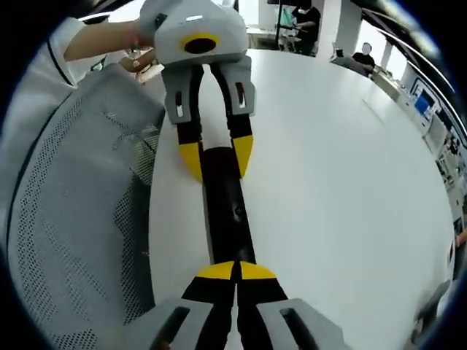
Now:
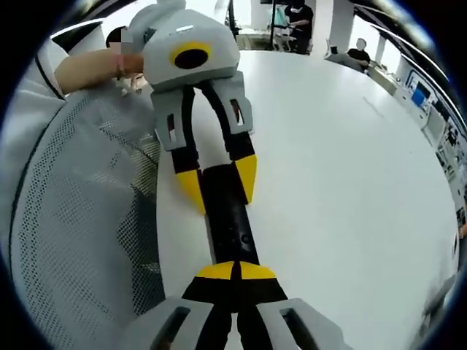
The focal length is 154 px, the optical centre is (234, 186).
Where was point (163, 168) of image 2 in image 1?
[163, 152]
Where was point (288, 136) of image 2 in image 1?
[286, 129]
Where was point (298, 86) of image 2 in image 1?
[301, 85]
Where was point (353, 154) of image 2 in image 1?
[350, 151]
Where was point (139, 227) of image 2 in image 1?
[135, 209]
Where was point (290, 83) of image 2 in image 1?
[293, 81]
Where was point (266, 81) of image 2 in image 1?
[269, 78]
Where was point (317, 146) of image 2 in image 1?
[314, 140]
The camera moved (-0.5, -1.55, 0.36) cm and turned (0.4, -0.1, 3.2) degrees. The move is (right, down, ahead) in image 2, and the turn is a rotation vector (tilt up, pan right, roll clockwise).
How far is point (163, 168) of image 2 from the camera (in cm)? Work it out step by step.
In image 1: (163, 152)
Lens distortion: too large to triangulate
Depth ~ 18.8 cm
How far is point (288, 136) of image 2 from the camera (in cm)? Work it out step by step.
In image 1: (286, 129)
Lens distortion: too large to triangulate
Depth ~ 20.4 cm
